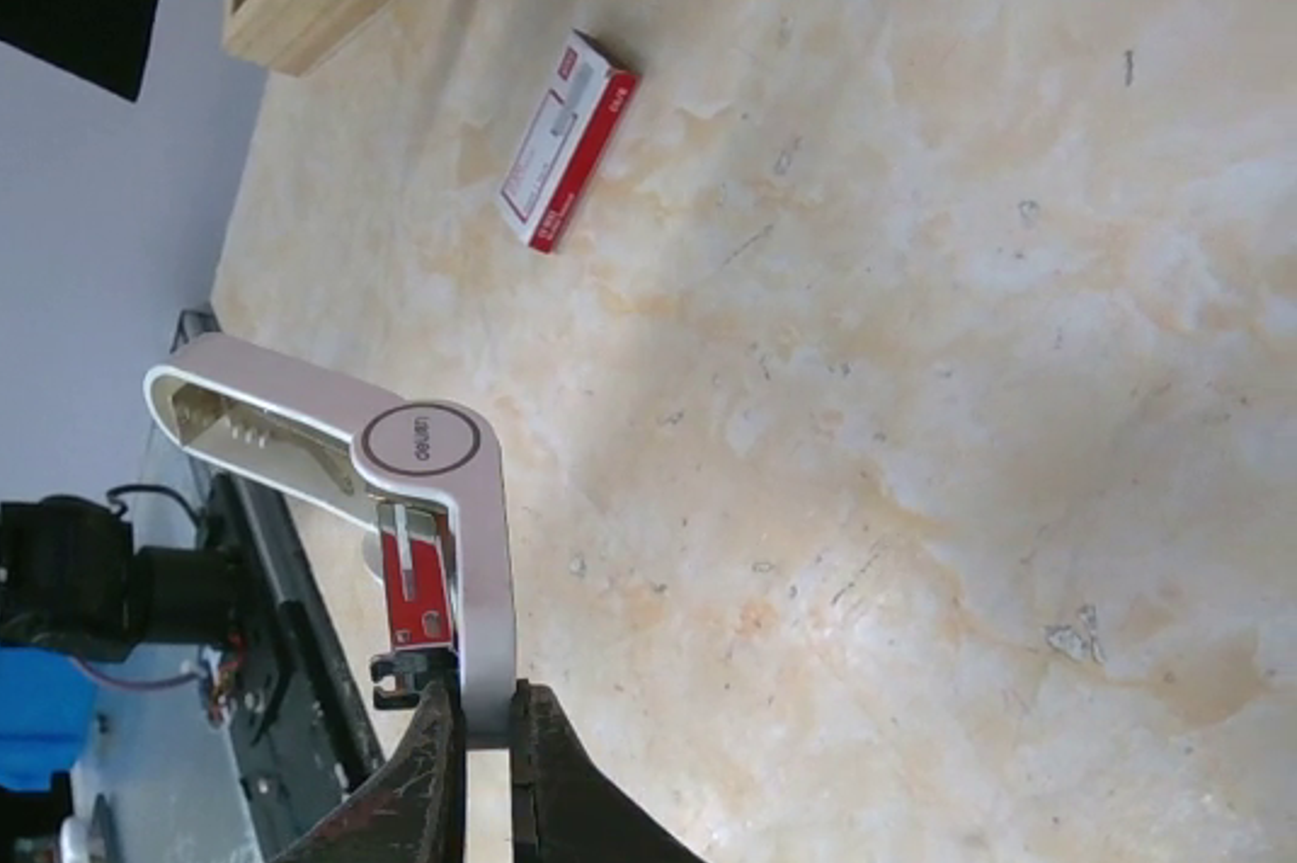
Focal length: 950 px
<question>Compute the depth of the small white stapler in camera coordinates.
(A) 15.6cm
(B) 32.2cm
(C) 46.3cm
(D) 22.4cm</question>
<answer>A</answer>
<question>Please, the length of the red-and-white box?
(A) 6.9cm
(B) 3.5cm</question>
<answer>A</answer>
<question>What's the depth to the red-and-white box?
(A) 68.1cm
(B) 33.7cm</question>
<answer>B</answer>
